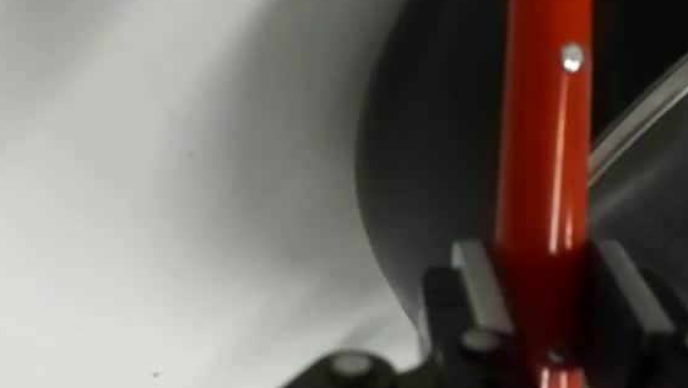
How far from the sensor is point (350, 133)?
0.328m

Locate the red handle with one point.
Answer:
(548,90)

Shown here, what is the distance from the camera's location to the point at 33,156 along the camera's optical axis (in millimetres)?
277

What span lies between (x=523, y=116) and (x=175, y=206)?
7.26 inches

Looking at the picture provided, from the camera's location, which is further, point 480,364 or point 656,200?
point 656,200

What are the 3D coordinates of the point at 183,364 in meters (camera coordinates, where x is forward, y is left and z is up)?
(0.384, 0.068, -0.072)

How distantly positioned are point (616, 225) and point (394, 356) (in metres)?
0.243

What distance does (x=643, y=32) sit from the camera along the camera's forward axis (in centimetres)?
21.1

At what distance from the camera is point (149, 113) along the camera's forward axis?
28.4 centimetres

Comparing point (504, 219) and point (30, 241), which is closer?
point (504, 219)

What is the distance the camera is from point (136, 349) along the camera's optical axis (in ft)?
1.191

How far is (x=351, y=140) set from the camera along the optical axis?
1.089 feet

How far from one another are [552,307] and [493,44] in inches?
4.03

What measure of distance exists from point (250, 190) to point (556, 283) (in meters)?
0.186

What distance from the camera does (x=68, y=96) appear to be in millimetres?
266

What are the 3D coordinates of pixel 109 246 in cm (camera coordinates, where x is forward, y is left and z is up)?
(31.7, 8.2, -1.8)

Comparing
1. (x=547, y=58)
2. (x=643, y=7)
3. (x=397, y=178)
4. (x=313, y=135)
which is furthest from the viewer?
(x=313, y=135)

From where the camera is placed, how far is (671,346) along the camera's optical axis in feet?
0.417
